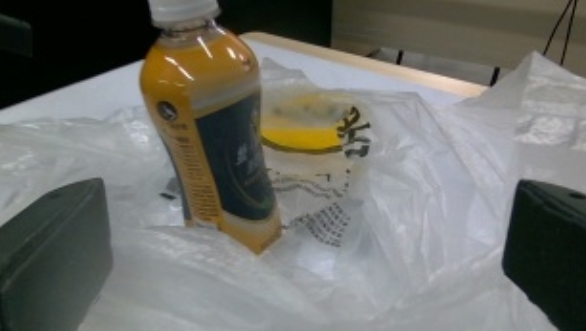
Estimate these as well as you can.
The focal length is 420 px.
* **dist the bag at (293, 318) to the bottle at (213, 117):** 4.4 in
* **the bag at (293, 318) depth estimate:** 8.5 in
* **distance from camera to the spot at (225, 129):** 7.7 in
